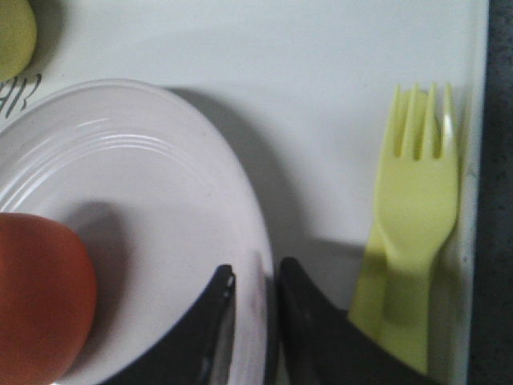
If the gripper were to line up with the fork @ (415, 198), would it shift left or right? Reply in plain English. Should be right.
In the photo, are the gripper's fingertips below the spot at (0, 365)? No.
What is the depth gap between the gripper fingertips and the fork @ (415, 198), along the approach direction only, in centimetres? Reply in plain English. I'd say 1.5 centimetres.
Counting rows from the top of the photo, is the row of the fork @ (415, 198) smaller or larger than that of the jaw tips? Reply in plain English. The row number is smaller for the fork @ (415, 198).
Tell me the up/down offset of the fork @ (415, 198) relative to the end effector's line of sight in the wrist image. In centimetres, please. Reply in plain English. Moving 2.4 centimetres up aligns it.
